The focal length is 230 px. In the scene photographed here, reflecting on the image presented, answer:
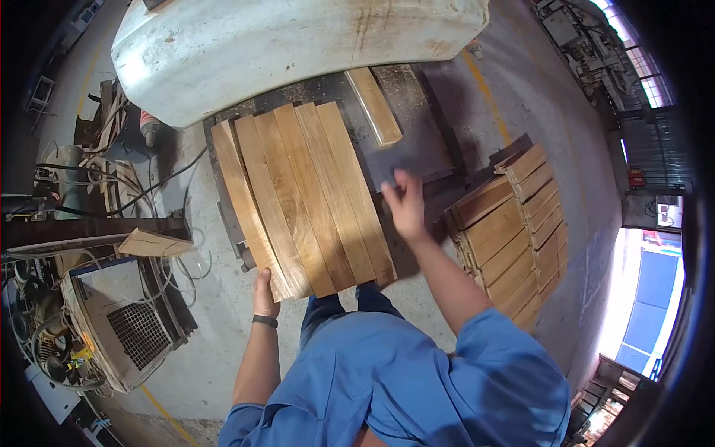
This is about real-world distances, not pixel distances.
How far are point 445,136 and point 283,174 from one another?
0.476m

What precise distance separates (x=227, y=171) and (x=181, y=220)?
1172 millimetres

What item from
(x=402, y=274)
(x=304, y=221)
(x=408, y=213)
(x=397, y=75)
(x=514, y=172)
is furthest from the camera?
(x=402, y=274)

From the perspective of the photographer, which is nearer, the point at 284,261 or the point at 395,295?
the point at 284,261

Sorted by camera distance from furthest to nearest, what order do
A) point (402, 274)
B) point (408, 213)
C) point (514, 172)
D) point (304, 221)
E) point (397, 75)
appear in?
point (402, 274)
point (514, 172)
point (397, 75)
point (304, 221)
point (408, 213)

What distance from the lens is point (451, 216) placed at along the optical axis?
1.273 m

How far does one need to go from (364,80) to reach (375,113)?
10.8cm

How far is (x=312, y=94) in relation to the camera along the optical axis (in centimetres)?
53.7

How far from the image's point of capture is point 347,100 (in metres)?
0.555

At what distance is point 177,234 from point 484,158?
2.309m

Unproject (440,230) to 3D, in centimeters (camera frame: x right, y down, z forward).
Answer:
(57.0, -3.3, 138.2)

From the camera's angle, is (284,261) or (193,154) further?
(193,154)

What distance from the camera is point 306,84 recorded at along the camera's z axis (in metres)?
0.532

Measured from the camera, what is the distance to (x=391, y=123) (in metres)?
0.523

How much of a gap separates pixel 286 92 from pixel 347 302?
1.229 m

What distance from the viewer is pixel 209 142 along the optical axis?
0.491 meters

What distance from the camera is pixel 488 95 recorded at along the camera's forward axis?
1.617 metres

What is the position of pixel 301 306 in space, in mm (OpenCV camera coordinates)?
(-327, 469, 1454)

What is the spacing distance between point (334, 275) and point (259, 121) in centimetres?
41.6

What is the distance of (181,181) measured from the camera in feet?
3.916

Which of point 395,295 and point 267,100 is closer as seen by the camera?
point 267,100

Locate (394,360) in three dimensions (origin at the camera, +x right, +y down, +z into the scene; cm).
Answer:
(6.6, 18.7, 30.2)

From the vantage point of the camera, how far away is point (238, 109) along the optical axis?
510 millimetres
